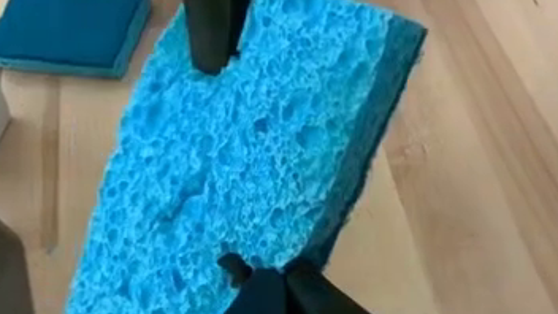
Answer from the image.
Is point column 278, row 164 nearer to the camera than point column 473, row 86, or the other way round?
point column 278, row 164
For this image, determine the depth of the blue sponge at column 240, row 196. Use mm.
101
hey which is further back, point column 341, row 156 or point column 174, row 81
point column 174, row 81
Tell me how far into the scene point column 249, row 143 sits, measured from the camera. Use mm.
101
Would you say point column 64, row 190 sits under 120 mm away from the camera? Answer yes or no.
no
